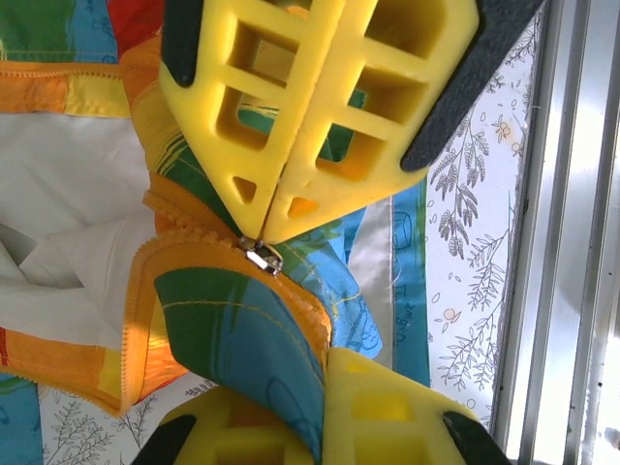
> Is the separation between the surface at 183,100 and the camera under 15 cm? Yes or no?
Yes
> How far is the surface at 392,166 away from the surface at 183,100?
3.8 cm
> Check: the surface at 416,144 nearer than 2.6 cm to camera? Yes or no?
No
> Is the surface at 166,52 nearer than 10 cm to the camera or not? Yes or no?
Yes
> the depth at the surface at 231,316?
6.7 cm
